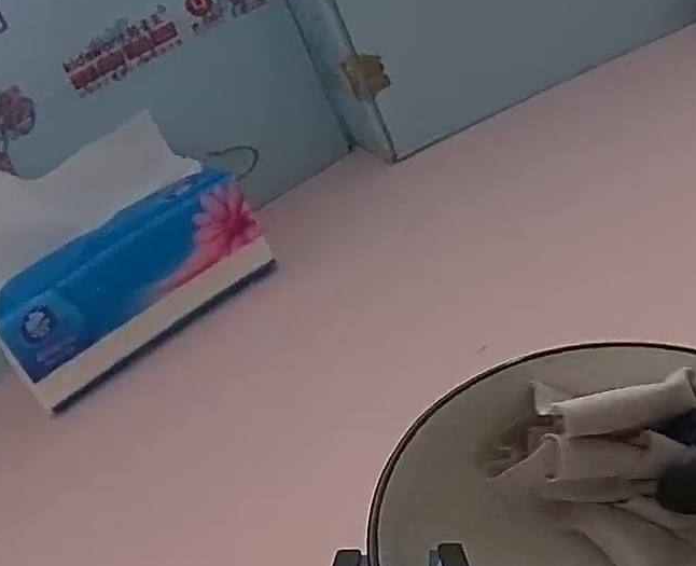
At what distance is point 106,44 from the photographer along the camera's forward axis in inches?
19.10

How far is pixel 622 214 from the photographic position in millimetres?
366

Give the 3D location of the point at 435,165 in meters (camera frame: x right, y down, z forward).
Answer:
(0.054, -0.074, 0.499)

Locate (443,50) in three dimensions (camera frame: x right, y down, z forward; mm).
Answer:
(60, -153, 510)

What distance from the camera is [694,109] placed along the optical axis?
43.6 centimetres

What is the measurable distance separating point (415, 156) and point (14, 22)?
27.3 centimetres

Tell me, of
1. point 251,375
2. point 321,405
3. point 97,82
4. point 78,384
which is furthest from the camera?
point 97,82

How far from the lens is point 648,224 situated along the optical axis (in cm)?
34.9

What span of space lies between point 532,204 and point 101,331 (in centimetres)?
23.6

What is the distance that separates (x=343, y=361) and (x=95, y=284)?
149 mm

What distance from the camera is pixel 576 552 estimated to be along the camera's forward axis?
17.9cm

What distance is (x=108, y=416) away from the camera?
396 millimetres

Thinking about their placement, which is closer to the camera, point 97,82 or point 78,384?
point 78,384

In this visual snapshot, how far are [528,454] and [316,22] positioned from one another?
39.2 centimetres

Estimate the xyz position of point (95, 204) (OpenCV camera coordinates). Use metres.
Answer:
(-0.151, -0.049, 0.466)

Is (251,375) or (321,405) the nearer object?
(321,405)

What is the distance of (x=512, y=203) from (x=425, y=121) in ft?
0.425

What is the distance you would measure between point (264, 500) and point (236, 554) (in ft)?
0.086

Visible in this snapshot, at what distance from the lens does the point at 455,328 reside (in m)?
0.340

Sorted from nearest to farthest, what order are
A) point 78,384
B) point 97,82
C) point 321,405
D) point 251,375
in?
point 321,405 < point 251,375 < point 78,384 < point 97,82

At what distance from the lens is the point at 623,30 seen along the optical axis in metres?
0.549

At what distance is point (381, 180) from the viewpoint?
51.5cm

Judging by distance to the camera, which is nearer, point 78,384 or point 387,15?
point 78,384
